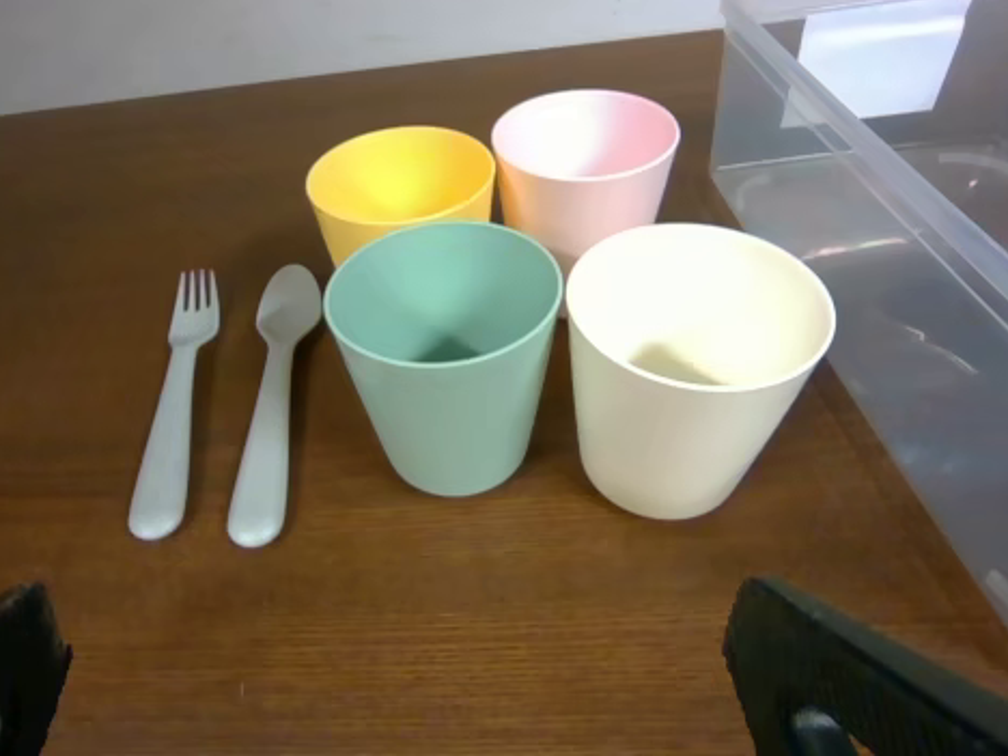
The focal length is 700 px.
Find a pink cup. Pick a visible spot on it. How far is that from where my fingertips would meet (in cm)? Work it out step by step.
Where the fingertips would meet: at (396, 618), depth ~ 9.5 cm
Pink cup: at (584, 143), depth ~ 32.1 cm
Forward = object depth - fingertip depth = 32.1 - 9.5 = 22.6 cm
Right of the fingertips ~ 8.4 cm
Down from the fingertips ~ -13.8 cm
Straight-line distance = sqrt(forward**2 + right**2 + down**2) = sqrt(22.6**2 + 8.4**2 + (-13.8)**2) = 27.8 cm
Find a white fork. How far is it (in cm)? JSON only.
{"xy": [158, 494], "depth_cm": 28.5}
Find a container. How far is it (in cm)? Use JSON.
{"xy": [886, 87], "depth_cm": 36.8}
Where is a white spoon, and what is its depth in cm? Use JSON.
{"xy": [287, 313], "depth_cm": 35.3}
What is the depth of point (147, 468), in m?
0.295
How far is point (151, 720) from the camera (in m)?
0.227
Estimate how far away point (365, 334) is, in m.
0.258
